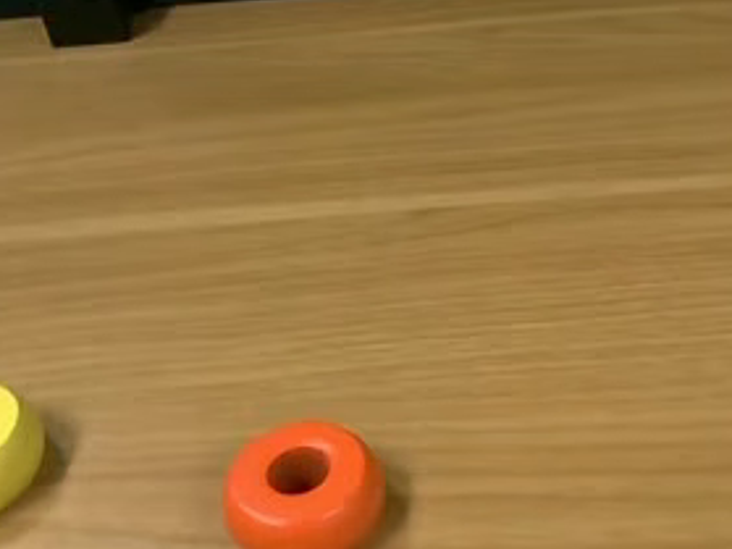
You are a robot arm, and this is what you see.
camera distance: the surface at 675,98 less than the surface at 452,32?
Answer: Yep.
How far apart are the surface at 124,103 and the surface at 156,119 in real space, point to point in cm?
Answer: 2.9 centimeters.
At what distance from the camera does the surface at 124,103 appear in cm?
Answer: 53.1 centimeters.
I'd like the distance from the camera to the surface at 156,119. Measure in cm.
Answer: 51.2 centimeters.
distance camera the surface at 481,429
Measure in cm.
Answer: 31.1 centimeters.
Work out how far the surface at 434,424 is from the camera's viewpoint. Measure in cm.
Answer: 31.6 centimeters.
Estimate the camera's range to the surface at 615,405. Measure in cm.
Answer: 31.0 centimeters.
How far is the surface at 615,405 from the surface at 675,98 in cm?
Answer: 20.3 centimeters.
